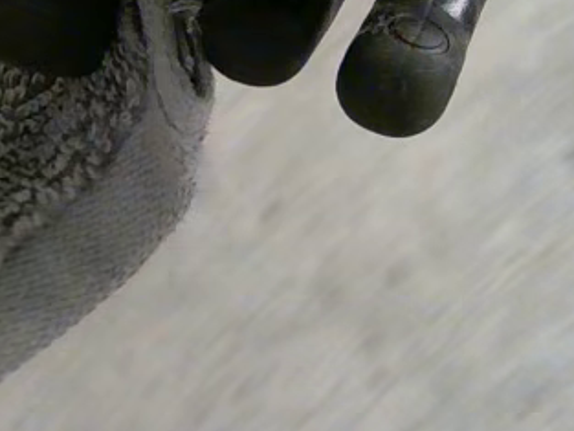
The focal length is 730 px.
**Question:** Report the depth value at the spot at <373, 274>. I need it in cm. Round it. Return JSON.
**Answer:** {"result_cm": 57}

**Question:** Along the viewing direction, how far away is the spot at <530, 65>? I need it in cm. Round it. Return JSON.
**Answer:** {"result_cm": 63}

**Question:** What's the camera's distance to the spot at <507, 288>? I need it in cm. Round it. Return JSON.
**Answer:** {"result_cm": 61}

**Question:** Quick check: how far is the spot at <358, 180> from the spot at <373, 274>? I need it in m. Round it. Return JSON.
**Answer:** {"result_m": 0.07}

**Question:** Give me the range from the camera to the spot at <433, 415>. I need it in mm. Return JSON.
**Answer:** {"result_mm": 581}

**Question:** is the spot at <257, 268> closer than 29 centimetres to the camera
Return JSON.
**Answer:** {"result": false}

